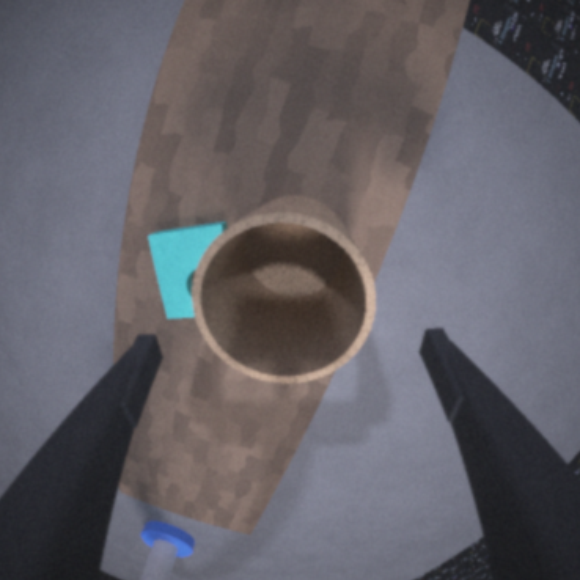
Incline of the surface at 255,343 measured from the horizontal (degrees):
89
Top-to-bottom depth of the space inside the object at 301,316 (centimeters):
9.9
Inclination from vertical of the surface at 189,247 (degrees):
90
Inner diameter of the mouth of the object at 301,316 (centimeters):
7.4
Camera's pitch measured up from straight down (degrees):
21
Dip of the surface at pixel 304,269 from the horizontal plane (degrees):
0
